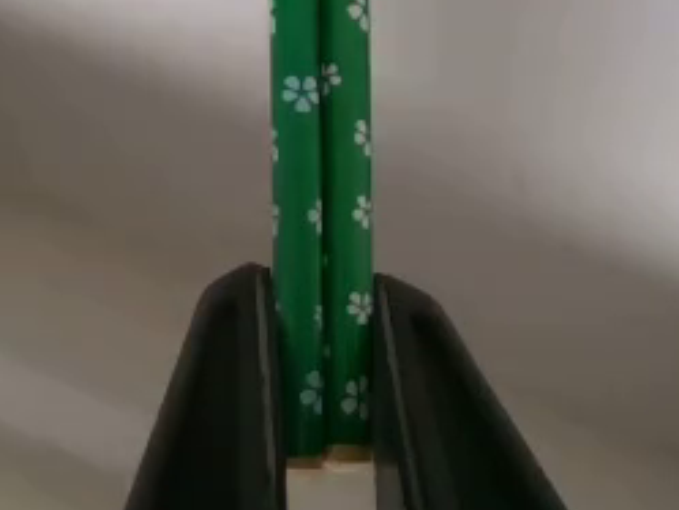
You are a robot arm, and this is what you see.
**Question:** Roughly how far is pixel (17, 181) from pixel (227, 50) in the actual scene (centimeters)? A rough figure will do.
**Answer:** 9 centimeters

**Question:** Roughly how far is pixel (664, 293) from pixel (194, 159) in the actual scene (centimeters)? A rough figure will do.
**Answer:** 17 centimeters

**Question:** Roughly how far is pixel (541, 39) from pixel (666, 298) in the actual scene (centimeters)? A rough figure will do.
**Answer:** 10 centimeters

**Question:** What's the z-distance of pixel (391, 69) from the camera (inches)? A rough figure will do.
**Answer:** 12 inches

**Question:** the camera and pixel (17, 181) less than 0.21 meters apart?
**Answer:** No

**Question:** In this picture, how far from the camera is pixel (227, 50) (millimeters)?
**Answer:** 300 millimeters

